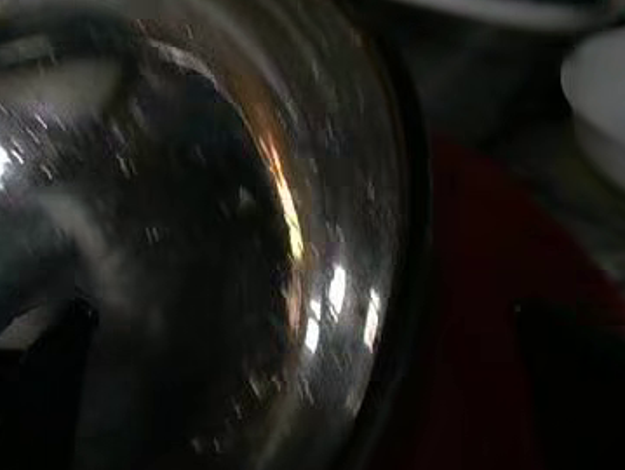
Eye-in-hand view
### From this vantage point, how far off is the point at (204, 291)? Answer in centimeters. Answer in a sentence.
In camera coordinates, the point at (204, 291) has a depth of 14.0 cm.

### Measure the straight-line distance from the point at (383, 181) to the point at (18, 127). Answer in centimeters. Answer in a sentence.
From the point at (383, 181) to the point at (18, 127) it is 9.8 cm.

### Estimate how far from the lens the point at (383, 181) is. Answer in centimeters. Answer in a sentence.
The point at (383, 181) lies at roughly 11.1 cm from the camera.

